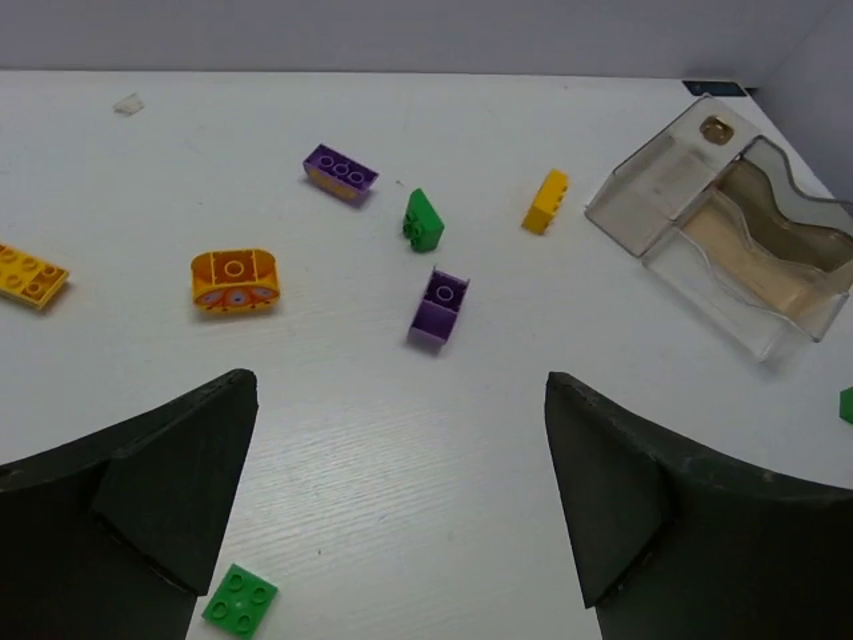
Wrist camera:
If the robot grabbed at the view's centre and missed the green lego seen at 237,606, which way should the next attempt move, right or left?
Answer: left
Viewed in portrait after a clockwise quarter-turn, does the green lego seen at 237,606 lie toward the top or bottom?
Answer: top
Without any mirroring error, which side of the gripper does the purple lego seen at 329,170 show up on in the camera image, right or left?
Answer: left
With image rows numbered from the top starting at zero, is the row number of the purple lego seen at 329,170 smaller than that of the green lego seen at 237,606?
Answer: yes
